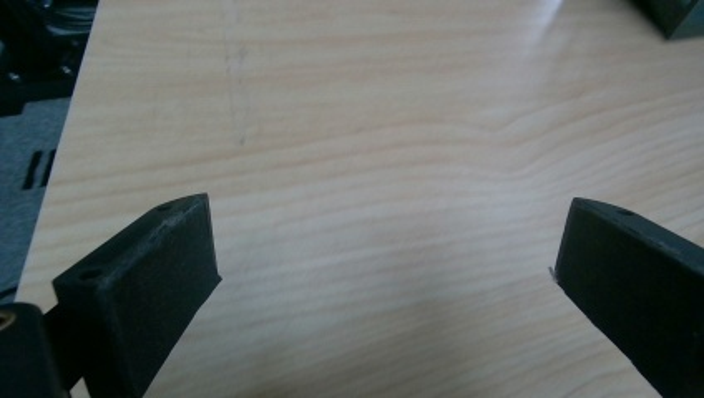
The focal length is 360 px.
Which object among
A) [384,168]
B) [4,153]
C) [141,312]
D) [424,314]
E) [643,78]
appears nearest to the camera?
[141,312]

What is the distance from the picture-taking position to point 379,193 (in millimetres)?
151

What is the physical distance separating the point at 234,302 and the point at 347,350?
42 mm

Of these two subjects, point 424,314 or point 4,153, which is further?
point 4,153

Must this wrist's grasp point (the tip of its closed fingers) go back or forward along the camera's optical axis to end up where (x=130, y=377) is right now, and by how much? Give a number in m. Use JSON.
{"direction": "back", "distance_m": 0.053}

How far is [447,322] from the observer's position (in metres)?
0.123

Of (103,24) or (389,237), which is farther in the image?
(103,24)

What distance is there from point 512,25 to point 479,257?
16.7 cm

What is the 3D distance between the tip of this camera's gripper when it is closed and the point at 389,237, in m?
0.028

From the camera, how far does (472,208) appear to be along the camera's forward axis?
0.149 meters

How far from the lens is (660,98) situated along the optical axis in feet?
0.626

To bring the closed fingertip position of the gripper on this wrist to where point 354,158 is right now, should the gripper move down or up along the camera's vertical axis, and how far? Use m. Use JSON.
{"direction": "up", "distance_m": 0.026}

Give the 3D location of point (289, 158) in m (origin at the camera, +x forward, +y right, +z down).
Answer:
(0.160, -0.028, -0.018)

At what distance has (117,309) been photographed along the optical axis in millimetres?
58

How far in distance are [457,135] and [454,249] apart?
6.1 centimetres

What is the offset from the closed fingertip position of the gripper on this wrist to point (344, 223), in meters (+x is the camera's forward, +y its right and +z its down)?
(0.029, -0.013, 0.002)

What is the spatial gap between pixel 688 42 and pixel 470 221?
0.205m

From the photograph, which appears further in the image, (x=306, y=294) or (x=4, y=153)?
(x=4, y=153)

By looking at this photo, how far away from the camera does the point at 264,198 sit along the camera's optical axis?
148 millimetres

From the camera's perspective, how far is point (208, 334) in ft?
0.389

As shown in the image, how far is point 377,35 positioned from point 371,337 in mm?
173

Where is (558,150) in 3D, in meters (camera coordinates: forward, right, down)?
(0.168, 0.097, -0.023)

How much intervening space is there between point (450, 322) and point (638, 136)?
13.9 cm

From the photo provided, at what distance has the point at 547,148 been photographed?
0.553 ft

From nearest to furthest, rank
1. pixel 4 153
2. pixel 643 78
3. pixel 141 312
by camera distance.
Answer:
1. pixel 141 312
2. pixel 643 78
3. pixel 4 153

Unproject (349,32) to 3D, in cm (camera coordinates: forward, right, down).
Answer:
(21.5, -0.2, -10.0)

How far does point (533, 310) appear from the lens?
0.414ft
